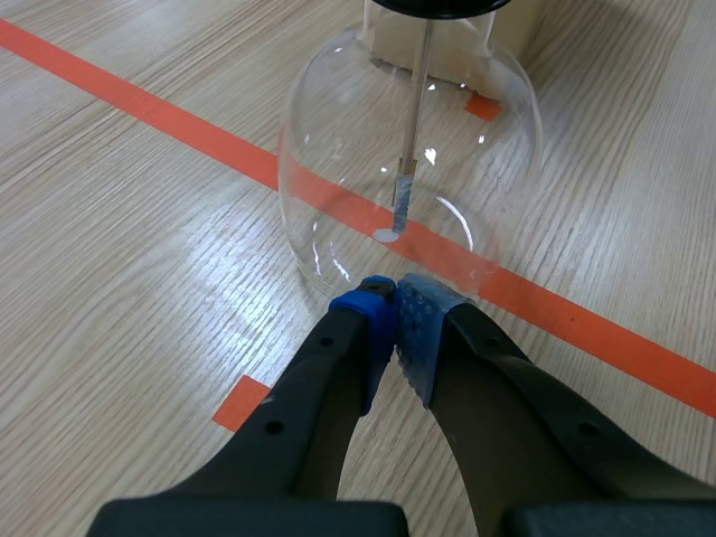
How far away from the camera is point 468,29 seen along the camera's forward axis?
10.5 cm

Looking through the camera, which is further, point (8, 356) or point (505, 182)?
point (505, 182)

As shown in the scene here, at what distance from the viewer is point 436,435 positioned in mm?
160

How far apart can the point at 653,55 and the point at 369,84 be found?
0.203m

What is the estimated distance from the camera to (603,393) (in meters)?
0.172

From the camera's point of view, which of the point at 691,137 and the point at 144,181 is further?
the point at 691,137

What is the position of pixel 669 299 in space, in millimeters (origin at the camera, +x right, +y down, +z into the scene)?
(139, 10, 196)

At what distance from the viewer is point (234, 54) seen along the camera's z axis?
0.281m

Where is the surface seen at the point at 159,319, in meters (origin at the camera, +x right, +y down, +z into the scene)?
(-0.084, 0.018, 0.182)

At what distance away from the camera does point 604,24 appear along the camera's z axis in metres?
0.320

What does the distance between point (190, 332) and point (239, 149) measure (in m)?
0.108

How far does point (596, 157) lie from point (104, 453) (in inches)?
10.76

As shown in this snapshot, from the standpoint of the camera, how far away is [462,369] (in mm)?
107

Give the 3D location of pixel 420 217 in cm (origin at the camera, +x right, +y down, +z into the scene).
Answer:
(2.9, -2.9, 21.6)

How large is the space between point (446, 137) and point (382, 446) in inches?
6.76

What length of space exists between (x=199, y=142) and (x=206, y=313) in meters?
0.106

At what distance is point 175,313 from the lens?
184mm

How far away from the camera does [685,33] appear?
12.50 inches

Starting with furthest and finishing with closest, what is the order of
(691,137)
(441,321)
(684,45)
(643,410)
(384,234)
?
(684,45) > (691,137) > (384,234) > (643,410) > (441,321)

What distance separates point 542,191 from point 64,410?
0.770 ft

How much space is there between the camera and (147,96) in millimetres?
256

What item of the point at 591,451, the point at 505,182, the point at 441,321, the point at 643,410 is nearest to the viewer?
the point at 591,451

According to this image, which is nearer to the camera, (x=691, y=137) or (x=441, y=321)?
(x=441, y=321)
